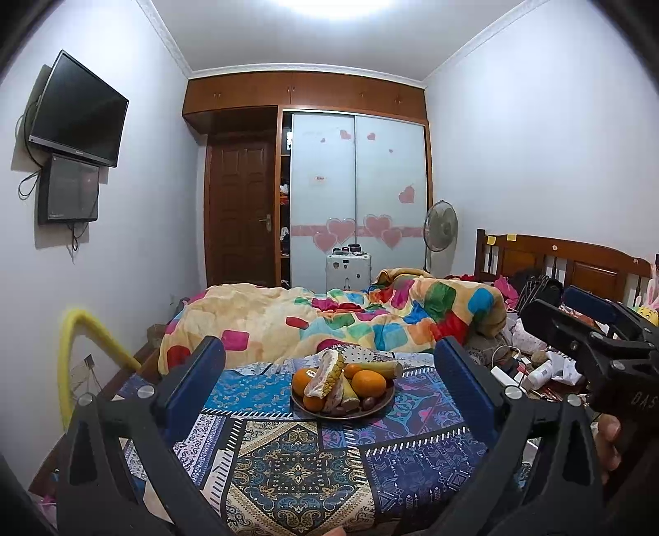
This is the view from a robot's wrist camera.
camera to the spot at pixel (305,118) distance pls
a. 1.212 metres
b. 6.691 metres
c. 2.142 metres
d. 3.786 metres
c.
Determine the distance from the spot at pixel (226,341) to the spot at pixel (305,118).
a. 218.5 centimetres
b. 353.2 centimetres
a.
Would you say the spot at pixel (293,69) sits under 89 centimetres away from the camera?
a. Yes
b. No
b.
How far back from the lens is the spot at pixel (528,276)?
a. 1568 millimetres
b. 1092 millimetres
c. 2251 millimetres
b.
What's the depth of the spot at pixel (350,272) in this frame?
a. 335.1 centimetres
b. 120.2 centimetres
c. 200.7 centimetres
c.
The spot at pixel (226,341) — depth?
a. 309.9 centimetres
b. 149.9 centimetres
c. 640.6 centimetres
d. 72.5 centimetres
d.
